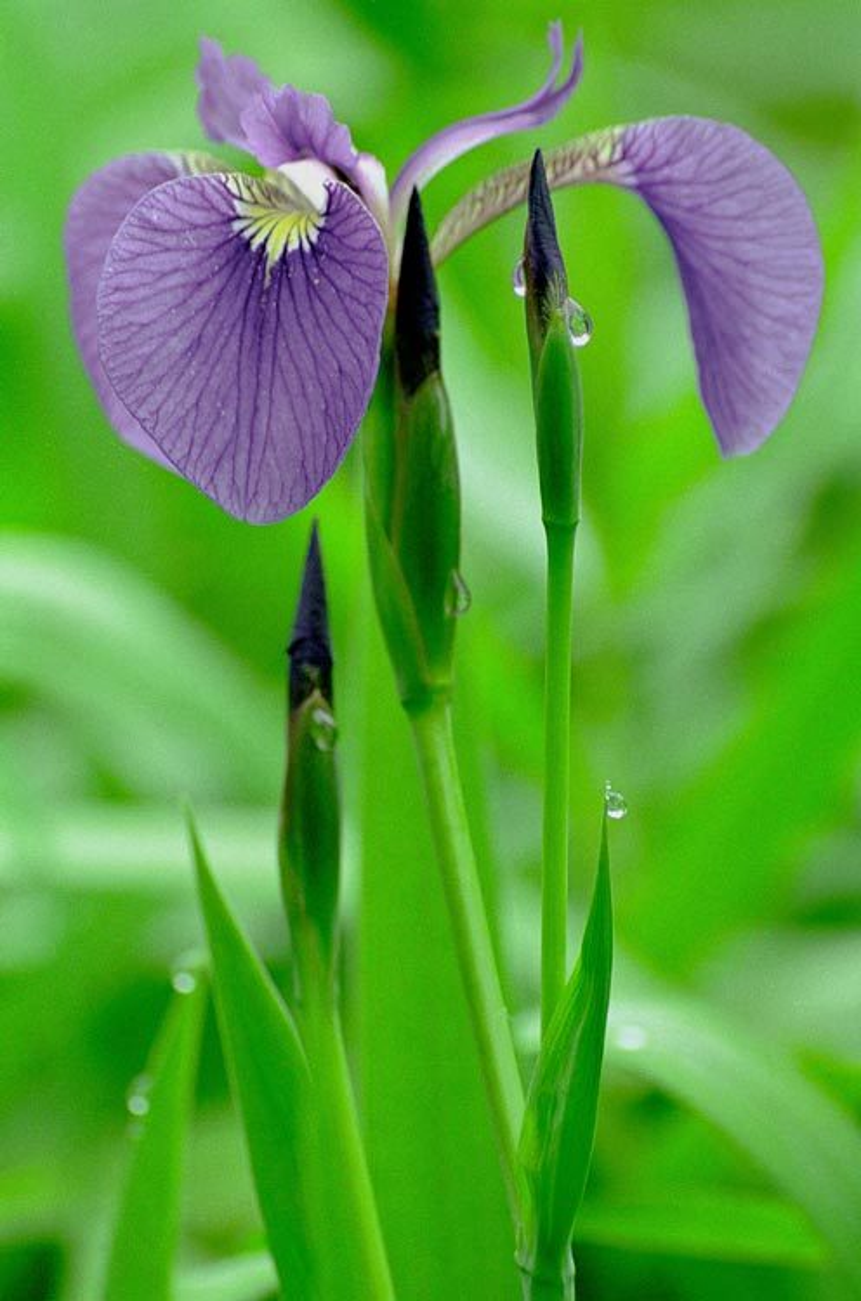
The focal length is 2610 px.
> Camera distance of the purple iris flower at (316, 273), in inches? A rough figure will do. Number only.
11
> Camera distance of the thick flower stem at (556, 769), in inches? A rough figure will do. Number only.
12
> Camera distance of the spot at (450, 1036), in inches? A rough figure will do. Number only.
14
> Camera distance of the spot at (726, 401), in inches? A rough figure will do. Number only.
13
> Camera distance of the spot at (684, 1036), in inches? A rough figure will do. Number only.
16
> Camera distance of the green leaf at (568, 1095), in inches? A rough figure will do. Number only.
11
